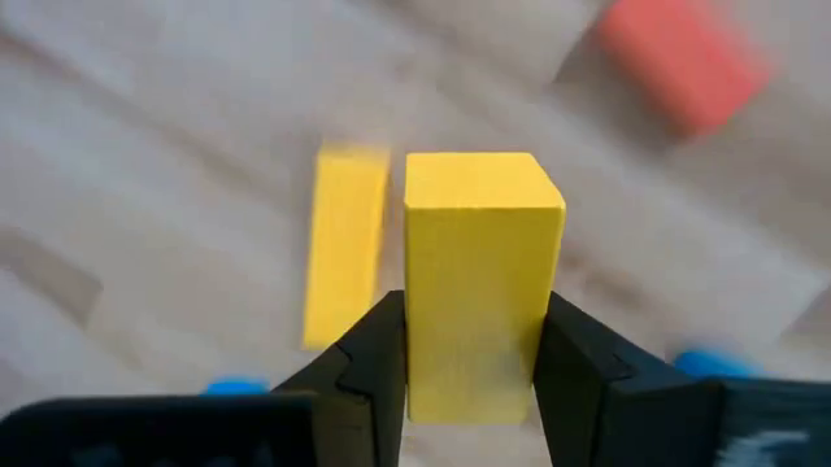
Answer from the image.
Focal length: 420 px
1. If the camera fired its flash, would the red block at (665, 36) catch more of that light than the yellow block at (483, 200)?
no
2. Which direction should the red block at (665, 36) be pushed, away from the camera or toward the camera, so it ends up the same distance from the lens as the yellow block at (483, 200)?
toward the camera
3. Which way, right or left in the image, would the yellow block at (483, 200) be shoved if the red block at (665, 36) were pushed straight into it?
left
4. Suppose the frame gets spun around a half turn. Would the yellow block at (483, 200) then be to the right or left of the red block at (665, 36)?
right
